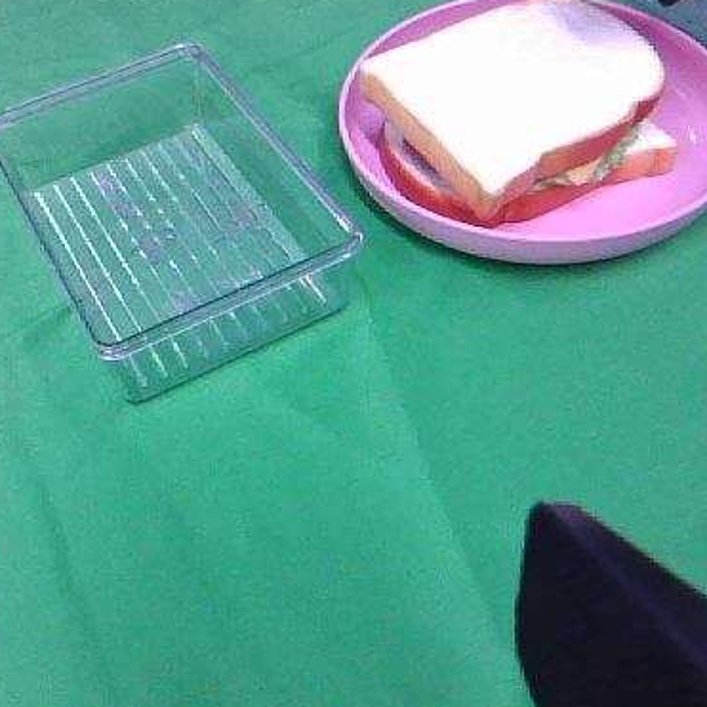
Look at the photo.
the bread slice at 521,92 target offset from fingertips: 146mm right, 13mm up, 393mm forward
